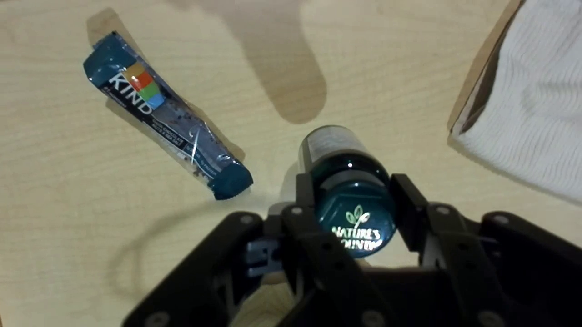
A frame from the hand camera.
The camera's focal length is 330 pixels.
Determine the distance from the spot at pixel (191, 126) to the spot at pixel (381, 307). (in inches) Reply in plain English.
Roughly 9.5 in in a straight line.
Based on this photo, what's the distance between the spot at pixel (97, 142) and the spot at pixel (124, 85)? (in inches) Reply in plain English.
approx 2.6 in
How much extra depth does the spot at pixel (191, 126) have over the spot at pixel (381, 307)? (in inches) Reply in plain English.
By about 8.2 in.
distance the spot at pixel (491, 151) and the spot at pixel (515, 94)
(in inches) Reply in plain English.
Around 2.2 in.
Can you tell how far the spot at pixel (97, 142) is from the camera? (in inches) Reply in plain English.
It's roughly 11.3 in from the lens.
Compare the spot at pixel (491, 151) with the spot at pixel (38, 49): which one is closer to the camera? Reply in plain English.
That would be the spot at pixel (38, 49).
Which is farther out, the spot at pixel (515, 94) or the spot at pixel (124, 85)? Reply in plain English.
The spot at pixel (515, 94) is further away.
